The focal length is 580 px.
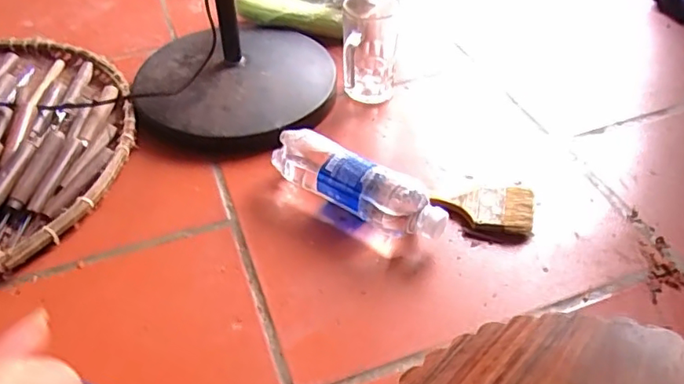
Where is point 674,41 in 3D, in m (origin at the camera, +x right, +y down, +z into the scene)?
(0.544, -0.247, 0.927)

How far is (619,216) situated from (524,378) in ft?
1.530

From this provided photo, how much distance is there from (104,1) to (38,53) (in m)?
0.207

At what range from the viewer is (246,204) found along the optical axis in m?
0.655

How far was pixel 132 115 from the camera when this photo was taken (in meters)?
0.743

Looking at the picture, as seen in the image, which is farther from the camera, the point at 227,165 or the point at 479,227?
the point at 227,165

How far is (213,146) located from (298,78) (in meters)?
0.163

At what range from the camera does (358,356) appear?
513 mm

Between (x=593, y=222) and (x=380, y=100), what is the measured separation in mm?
322

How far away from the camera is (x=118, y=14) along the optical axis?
3.280ft

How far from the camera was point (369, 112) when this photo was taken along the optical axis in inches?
30.84

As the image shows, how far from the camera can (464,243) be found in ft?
2.000

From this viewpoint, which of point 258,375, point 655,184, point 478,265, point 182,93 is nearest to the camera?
point 258,375

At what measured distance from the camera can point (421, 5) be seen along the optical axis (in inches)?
36.35

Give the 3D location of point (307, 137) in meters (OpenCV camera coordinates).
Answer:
(-0.040, -0.063, 0.661)

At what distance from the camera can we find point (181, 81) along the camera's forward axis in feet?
2.524

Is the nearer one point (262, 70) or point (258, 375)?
point (258, 375)

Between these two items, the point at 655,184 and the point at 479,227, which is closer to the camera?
the point at 479,227

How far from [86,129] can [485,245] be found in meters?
0.503

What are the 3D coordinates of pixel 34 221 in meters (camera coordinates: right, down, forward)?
(-0.332, 0.031, 0.633)

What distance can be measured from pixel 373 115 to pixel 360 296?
0.300 metres

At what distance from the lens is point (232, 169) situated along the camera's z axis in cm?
69.5

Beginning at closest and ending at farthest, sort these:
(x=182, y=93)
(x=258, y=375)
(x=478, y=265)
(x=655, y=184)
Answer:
(x=258, y=375) → (x=478, y=265) → (x=655, y=184) → (x=182, y=93)
